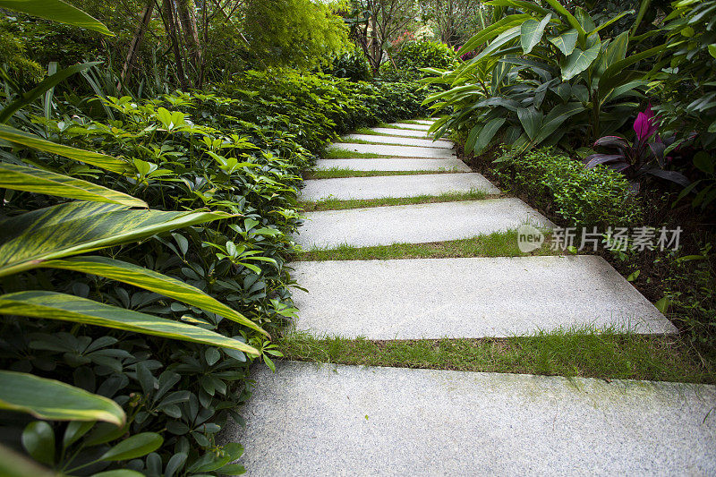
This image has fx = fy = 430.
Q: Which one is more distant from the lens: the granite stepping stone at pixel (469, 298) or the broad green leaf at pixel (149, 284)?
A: the granite stepping stone
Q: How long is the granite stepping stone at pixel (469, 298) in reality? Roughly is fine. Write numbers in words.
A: one hundred thirty-one centimetres
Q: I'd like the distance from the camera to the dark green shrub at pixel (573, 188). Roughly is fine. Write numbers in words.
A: one hundred seventy-five centimetres
